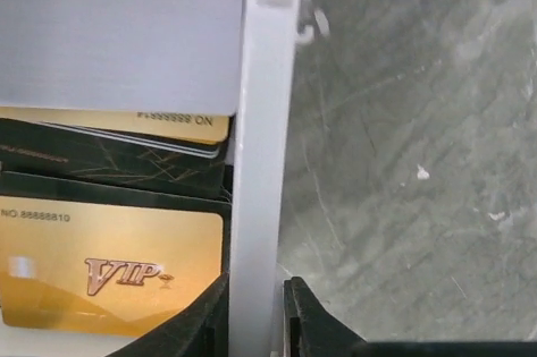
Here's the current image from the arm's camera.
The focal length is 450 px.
How far are the gripper fingertips from the credit cards at (x=106, y=269)? (Unit: mm)
62 mm
How far past the fingertips, in the pointing direction, is the white tray at (x=260, y=132)? (Unit: mm)
9 mm
